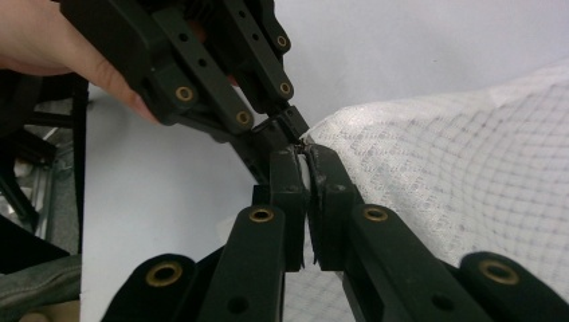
closer one (pixel column 426, row 71, pixel column 481, row 136) - Pixel column 481, row 136
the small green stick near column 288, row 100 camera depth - Not visible
can see the bag - True
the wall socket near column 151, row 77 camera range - No wall socket in this image
